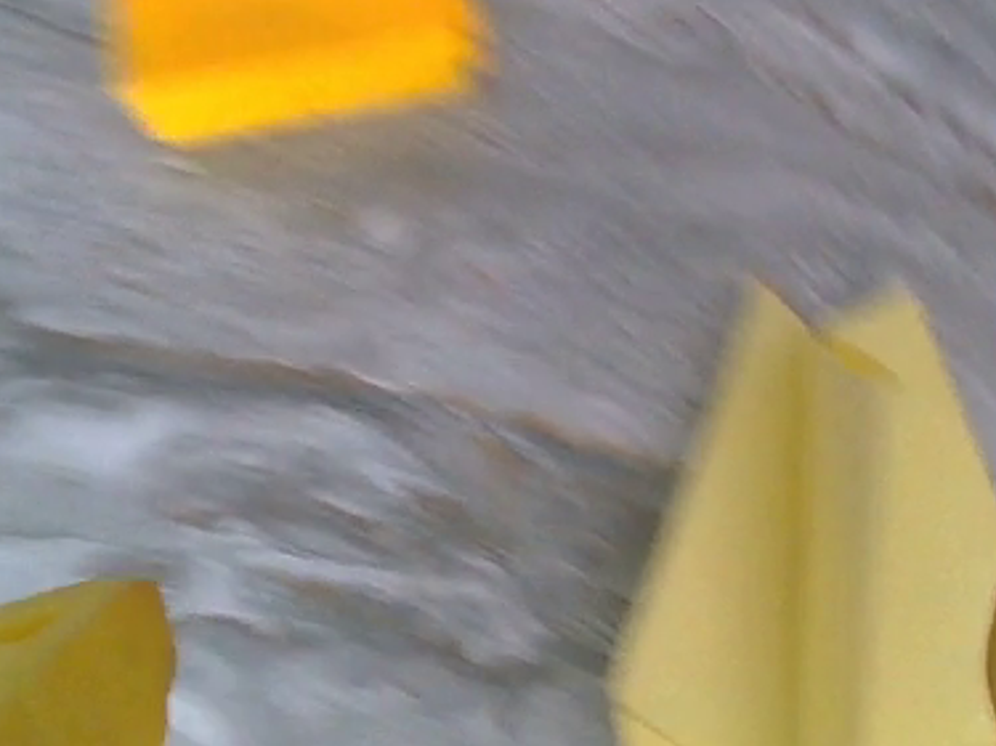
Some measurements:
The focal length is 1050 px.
What side-to-side motion aligns the claw with the paper plane located at <827, 588> in cm? A rough figure will do.
Answer: 6 cm to the right.
What side-to-side motion aligns the claw with the small orange block located at <288, 25> in cm? A rough figure will do.
Answer: 6 cm to the left.
On the wrist camera, does the arm need to shift up or down to be pointed dead at the small orange block located at <288, 25>?
Answer: Up.
